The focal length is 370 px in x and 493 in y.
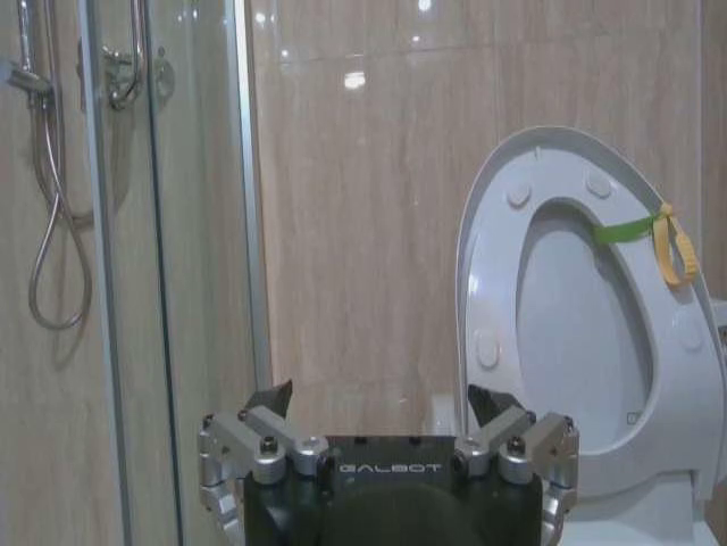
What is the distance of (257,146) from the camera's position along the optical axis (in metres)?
0.946

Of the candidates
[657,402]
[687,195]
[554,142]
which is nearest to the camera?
[657,402]

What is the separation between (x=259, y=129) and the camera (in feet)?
3.096

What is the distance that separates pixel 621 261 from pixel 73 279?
1.239 meters

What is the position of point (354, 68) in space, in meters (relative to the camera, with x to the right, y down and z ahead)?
(-0.033, -0.389, 0.925)

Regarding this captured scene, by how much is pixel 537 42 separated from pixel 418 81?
0.969ft

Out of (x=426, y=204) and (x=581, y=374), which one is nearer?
(x=581, y=374)

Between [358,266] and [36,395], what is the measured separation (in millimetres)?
893

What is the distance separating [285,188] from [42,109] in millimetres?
631

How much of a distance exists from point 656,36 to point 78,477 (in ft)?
5.470

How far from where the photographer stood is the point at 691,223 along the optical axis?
875mm

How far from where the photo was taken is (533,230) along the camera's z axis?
2.120ft

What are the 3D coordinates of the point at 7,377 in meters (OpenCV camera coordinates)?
(-0.958, 0.203, 0.975)

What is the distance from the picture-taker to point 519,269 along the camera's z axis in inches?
25.00

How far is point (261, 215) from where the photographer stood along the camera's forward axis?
3.100 feet

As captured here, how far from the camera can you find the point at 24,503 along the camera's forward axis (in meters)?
0.967

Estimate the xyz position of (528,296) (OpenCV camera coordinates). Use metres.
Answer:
(0.280, 0.027, 0.641)

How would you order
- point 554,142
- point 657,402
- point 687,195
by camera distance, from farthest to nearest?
point 687,195
point 554,142
point 657,402

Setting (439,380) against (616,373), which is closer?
(616,373)

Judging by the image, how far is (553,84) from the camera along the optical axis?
35.32 inches

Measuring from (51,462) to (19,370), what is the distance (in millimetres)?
202

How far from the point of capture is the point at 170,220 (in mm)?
513

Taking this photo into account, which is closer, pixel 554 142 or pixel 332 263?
pixel 554 142
